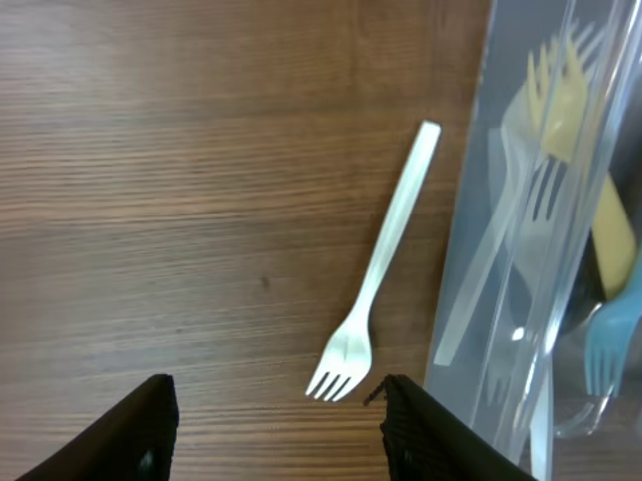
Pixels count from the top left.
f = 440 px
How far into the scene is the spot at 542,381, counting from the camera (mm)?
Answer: Its depth is about 270 millimetres.
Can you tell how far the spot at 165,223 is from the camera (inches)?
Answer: 8.4 inches or so.
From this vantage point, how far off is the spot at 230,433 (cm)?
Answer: It's roughly 26.7 centimetres from the lens.
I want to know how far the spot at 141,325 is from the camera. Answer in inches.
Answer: It's 9.2 inches away.
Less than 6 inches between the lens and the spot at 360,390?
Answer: no
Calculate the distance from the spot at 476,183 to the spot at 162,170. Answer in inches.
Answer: Approximately 6.0 inches.
